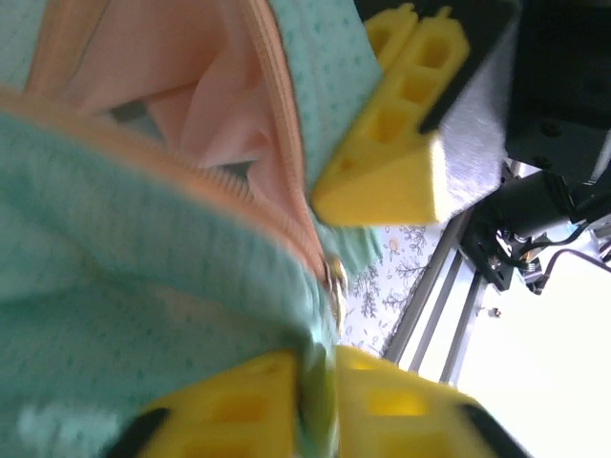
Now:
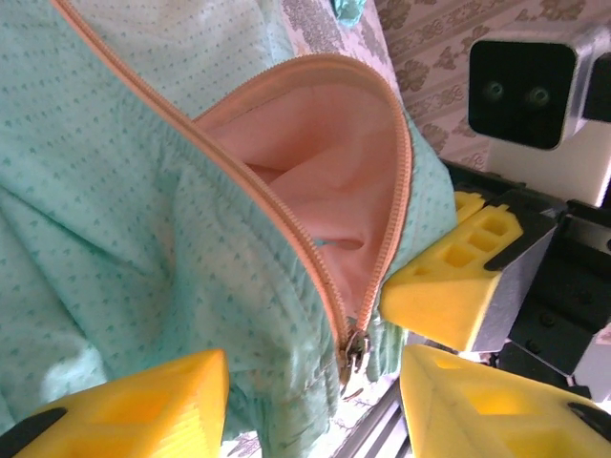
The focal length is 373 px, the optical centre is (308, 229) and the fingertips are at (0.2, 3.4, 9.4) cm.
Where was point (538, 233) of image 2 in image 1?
[491, 41]
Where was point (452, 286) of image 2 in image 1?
[386, 171]
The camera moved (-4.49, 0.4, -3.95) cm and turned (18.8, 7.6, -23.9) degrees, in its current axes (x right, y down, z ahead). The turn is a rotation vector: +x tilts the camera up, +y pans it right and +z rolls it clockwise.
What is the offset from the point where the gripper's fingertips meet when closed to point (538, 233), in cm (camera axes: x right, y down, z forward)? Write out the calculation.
Match in image 1: (491, 41)
Lens distortion: small
With the camera's turn undone = (491, 41) rotated by (-18.8, -7.6, 23.9) degrees = (452, 247)
Disparity in x = 452 - 538 = -86 px
Pixels from centre = 452 - 308 = 144 px
Depth = (focal length · move right - pixels from centre · move ahead) / disparity = (373 · (-4.49) - 144 · (-3.95)) / (-86) = (-1674.77 - (-568.8)) / (-86) = -1105.97 / (-86) = 12.9 cm
Right of the camera = (x - centre x) · depth / focal length = (538 - 308) · 12.9 / 373 = 8.0 cm
Down from the camera = (y - centre y) · depth / focal length = (233 - 229) · 12.9 / 373 = 0.1 cm
Offset = (right, down, depth) - fingertips = (8.0, 0.1, 12.9) - (0.2, 3.4, 9.4) = (7.8, -3.3, 3.5) cm
Would closing now pinch that exact spot? no
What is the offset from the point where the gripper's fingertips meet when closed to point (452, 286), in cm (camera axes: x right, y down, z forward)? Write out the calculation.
Match in image 1: (386, 171)
Lens distortion: small
With the camera's turn undone = (386, 171) rotated by (-18.8, -7.6, 23.9) degrees = (328, 318)
Disparity in x = 328 - 452 = -124 px
Pixels from centre = 328 - 308 = 20 px
Depth = (focal length · move right - pixels from centre · move ahead) / disparity = (373 · (-4.49) - 20 · (-3.95)) / (-124) = (-1674.77 - (-79)) / (-124) = -1595.77 / (-124) = 12.9 cm
Right of the camera = (x - centre x) · depth / focal length = (452 - 308) · 12.9 / 373 = 5.0 cm
Down from the camera = (y - centre y) · depth / focal length = (286 - 229) · 12.9 / 373 = 2.0 cm
Offset = (right, down, depth) - fingertips = (5.0, 2.0, 12.9) - (0.2, 3.4, 9.4) = (4.8, -1.4, 3.5) cm
Would closing now pinch that exact spot? no
